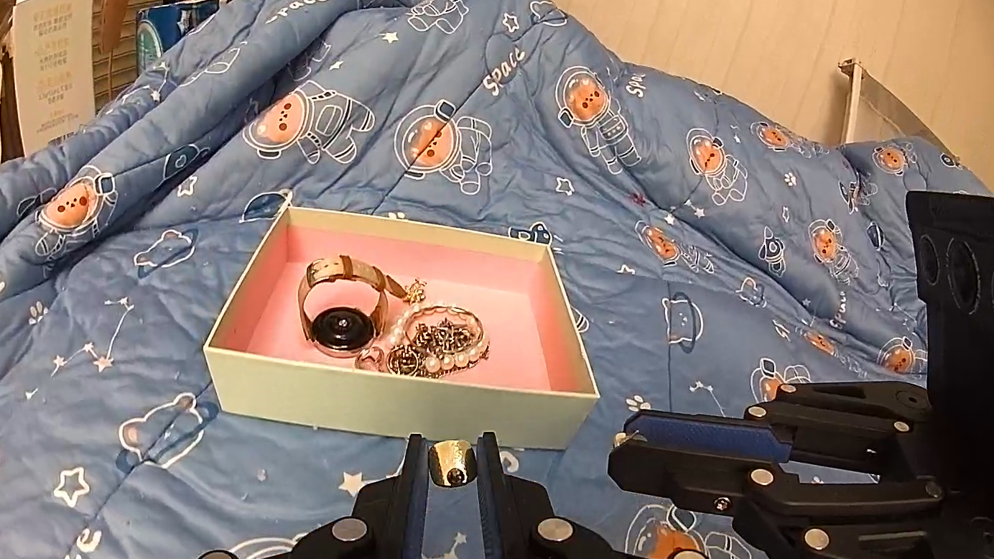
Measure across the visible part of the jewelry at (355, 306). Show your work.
Physical size ≈ 5.9 cm
Edges: (338, 356), (370, 265)
Apparent size = √((370 − 338)² + (356 − 265)²) = 96 px
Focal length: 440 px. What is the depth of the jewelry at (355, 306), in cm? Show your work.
Depth = focal length × physical size ÷ apparent size = 440 × 5.9 ÷ 96 = 27.0 cm
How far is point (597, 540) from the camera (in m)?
0.074
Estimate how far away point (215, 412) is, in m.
0.212
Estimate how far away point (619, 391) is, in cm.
29.2
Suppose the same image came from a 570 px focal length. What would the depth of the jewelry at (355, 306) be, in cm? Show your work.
Depth = focal length × physical size ÷ apparent size = 570 × 5.9 ÷ 96 = 35.0 cm
